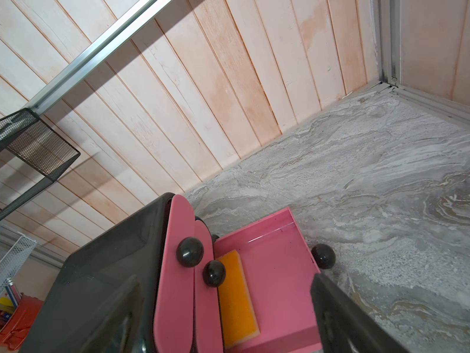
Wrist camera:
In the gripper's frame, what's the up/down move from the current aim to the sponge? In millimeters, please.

down by 207 mm

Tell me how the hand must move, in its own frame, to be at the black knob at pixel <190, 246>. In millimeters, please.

left by 46 mm / down by 84 mm / forward by 106 mm

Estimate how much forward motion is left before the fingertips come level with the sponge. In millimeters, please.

97 mm

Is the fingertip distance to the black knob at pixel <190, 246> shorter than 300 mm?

yes

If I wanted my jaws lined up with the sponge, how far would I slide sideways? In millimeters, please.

right by 13 mm

